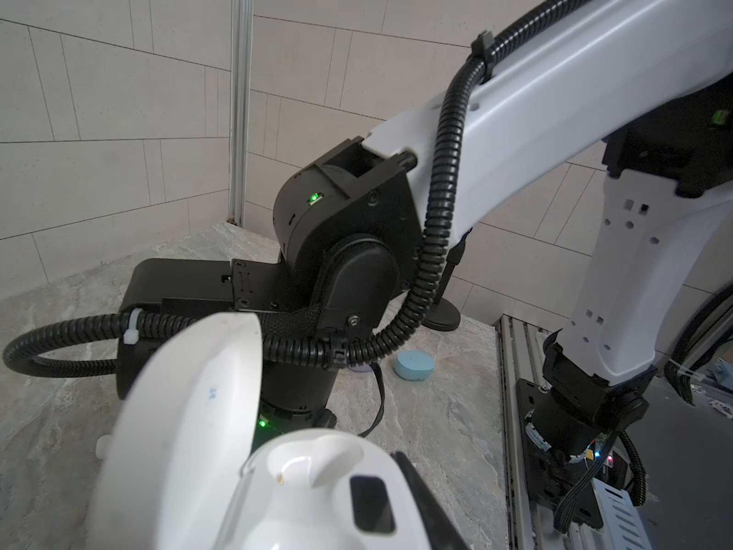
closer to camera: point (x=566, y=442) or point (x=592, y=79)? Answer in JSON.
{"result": "point (x=592, y=79)"}

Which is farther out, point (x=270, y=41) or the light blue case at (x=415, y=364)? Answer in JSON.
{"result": "point (x=270, y=41)"}

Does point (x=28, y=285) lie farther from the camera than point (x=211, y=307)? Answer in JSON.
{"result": true}

